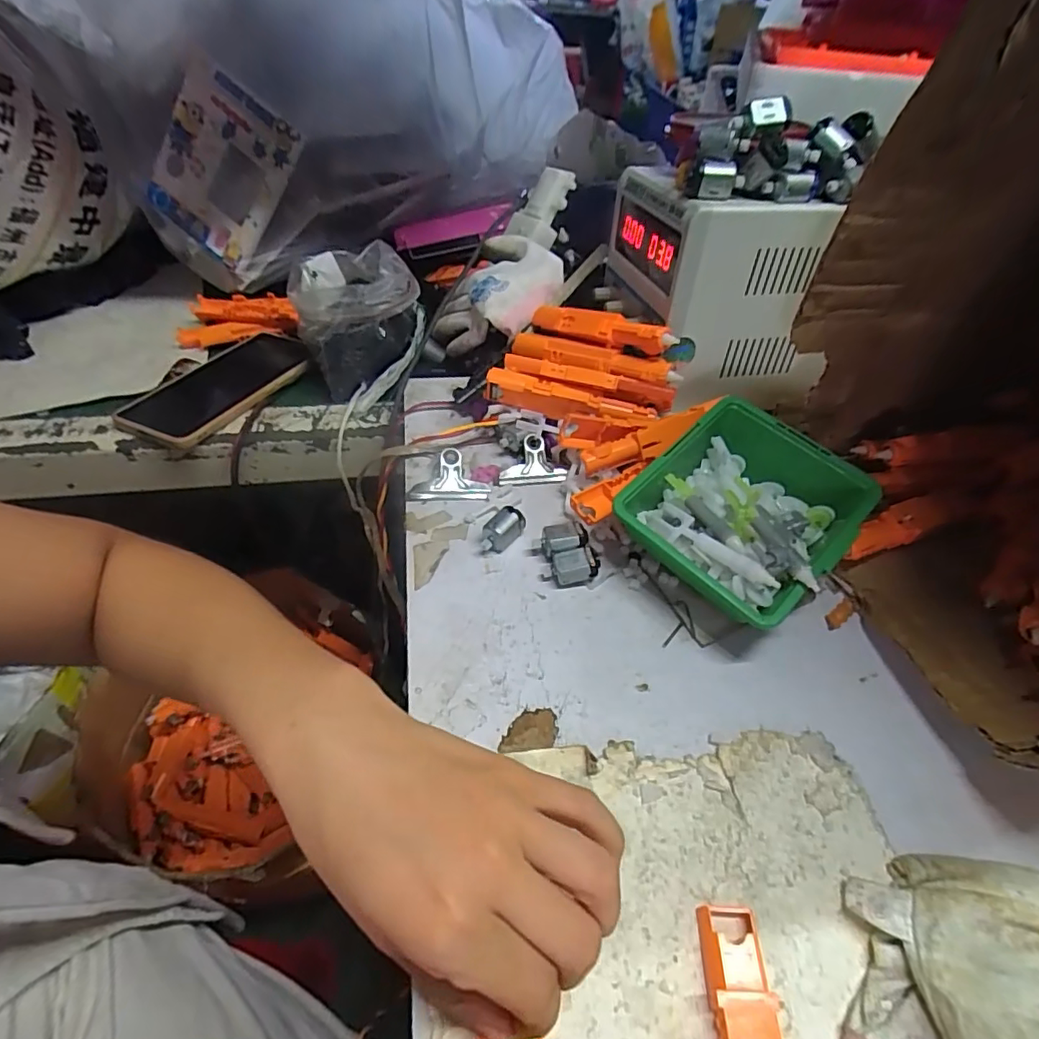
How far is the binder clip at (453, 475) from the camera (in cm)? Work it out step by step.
Edge pixels: (408, 492), (491, 491)
Physical span ≈ 5.7 cm
Apparent span = √((491 - 408)² + (492 - 491)²) = 83 px
Focal length ≈ 560 px
Depth = focal length × physical span / apparent span = 560 × 5.7 / 83 = 38.5 cm
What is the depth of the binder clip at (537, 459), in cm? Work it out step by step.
Edge pixels: (500, 473), (568, 472)
Physical span ≈ 4.8 cm
Apparent span = √((568 - 500)² + (473 - 472)²) = 68 px
Depth = focal length × physical span / apparent span = 560 × 4.8 / 68 = 39.5 cm
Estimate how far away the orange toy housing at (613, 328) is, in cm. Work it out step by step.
Edge pixels: (534, 314), (674, 343)
Physical span ≈ 10.3 cm
Apparent span = √((674 - 534)² + (343 - 314)²) = 143 px
Depth = focal length × physical span / apparent span = 560 × 10.3 / 143 = 40.3 cm
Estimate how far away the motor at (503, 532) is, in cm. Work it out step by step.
Edge pixels: (483, 547), (522, 513)
Physical span ≈ 3.3 cm
Apparent span = √((522 - 483)² + (547 - 513)²) = 52 px
Depth = focal length × physical span / apparent span = 560 × 3.3 / 52 = 35.5 cm
